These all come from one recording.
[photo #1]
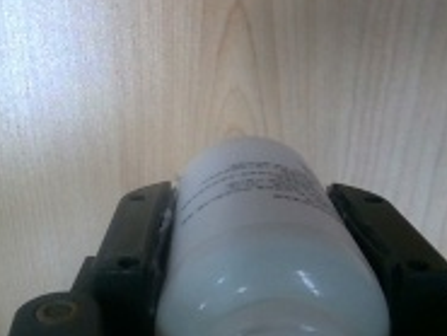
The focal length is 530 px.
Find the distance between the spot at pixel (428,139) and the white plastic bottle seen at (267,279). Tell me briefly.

Around 6.7 inches, point to point.

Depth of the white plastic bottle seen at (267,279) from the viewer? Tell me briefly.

Approximately 2.7 inches.

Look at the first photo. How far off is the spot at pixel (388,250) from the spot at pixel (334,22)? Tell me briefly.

approx 5.4 inches

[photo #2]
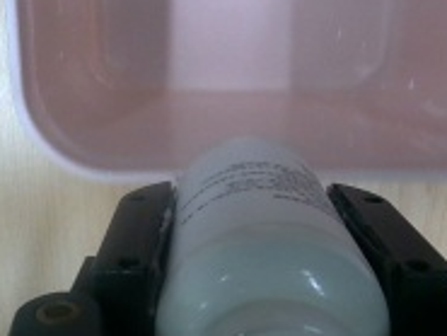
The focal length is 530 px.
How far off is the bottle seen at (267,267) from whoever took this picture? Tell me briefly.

I'd say 2.7 inches.

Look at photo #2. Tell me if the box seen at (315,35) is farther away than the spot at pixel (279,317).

yes

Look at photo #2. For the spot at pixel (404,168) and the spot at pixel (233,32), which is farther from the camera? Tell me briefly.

the spot at pixel (233,32)

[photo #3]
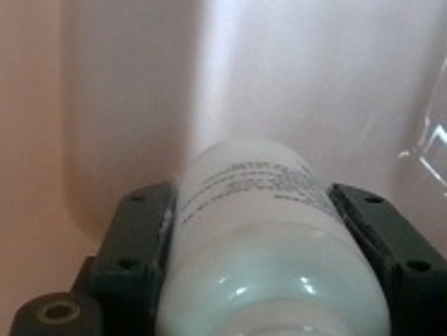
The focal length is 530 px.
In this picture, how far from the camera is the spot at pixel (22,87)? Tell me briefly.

About 5.4 inches from the camera.

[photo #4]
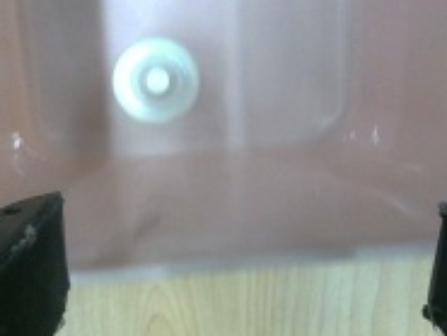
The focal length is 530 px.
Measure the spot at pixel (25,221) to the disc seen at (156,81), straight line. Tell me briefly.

6.0 inches or so.

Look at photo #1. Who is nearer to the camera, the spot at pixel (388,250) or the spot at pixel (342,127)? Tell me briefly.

The spot at pixel (388,250), by the look of it.

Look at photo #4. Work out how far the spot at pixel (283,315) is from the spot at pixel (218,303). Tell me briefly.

roughly 1.4 inches

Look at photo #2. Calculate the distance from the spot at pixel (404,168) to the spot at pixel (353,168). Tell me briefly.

0.6 inches

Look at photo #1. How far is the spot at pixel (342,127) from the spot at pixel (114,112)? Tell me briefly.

It comes to 3.5 inches.

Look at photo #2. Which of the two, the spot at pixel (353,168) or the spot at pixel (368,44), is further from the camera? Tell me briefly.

The more distant is the spot at pixel (368,44).

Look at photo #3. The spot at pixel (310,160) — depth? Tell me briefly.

The depth is 5.8 inches.

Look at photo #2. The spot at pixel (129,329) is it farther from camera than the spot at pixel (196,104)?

no

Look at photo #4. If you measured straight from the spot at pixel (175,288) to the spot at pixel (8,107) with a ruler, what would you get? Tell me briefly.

Somewhere around 4.5 inches.

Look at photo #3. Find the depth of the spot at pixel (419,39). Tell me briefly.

Close to 5.3 inches.

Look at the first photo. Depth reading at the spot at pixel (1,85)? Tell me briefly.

7.7 inches or so.

